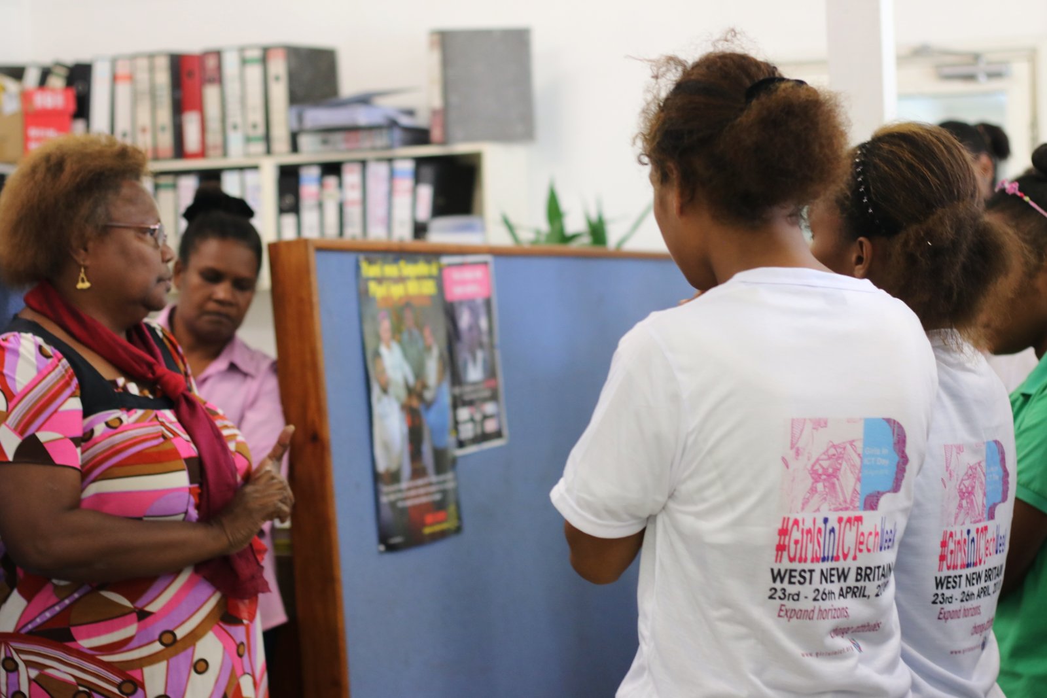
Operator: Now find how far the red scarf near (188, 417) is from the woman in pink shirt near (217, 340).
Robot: 2.4 ft
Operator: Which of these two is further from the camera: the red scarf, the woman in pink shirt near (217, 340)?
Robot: The woman in pink shirt
